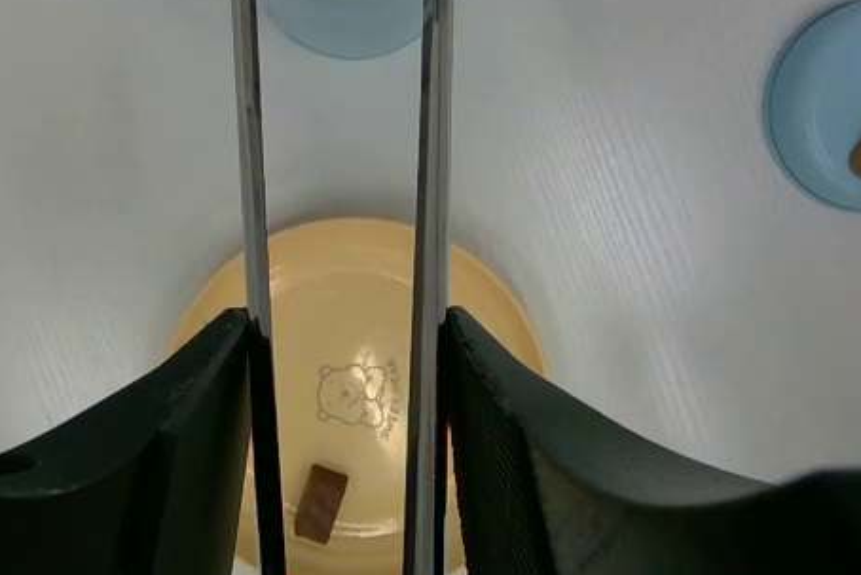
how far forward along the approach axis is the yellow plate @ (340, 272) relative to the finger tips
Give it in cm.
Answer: 15.1 centimetres
